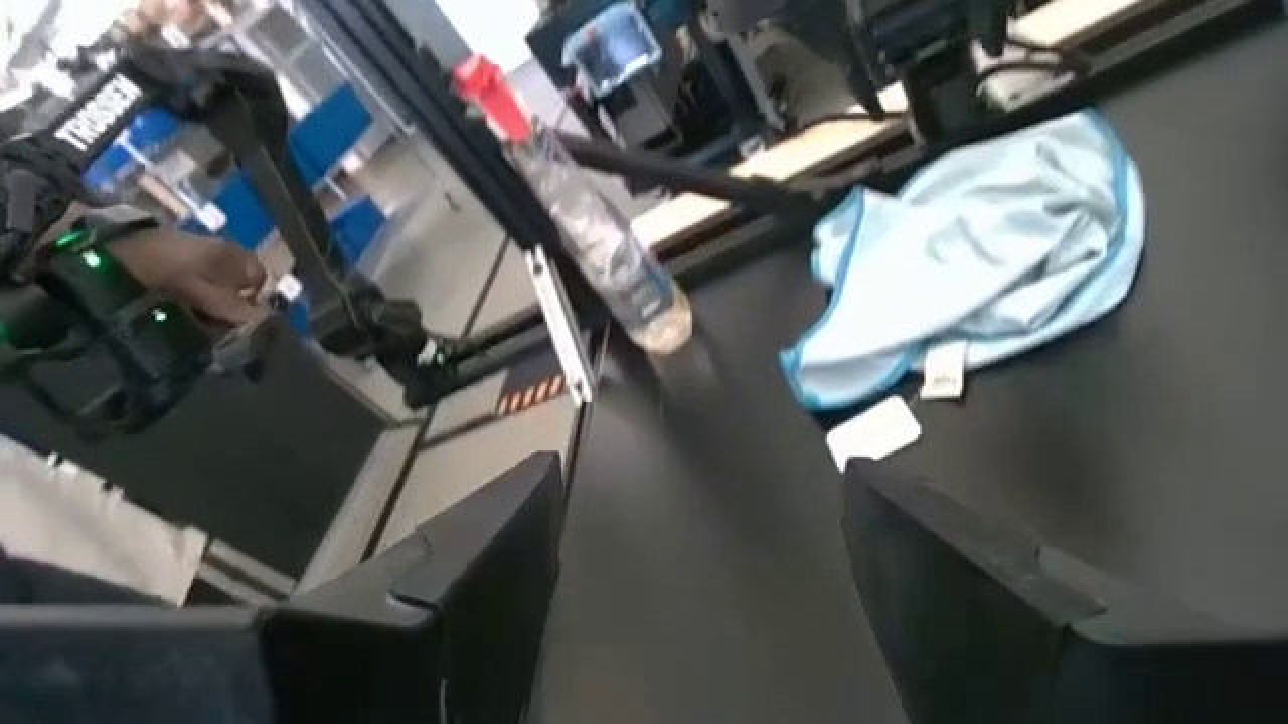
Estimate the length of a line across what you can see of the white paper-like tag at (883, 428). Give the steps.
True span ≈ 5.2 cm
Opposite edges: (833, 454), (912, 414)
Apparent span = √((912 - 833)² + (454 - 414)²) = 89 px
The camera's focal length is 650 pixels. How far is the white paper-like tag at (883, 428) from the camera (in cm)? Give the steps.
Distance = focal length × true span / apparent span = 650 × 5.2 / 89 = 38.0 cm
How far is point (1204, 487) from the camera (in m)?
0.28
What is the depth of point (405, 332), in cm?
73.1
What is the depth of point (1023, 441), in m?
0.34
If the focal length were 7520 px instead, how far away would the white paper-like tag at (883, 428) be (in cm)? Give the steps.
Distance = focal length × true span / apparent span = 7520 × 5.2 / 89 = 439.4 cm
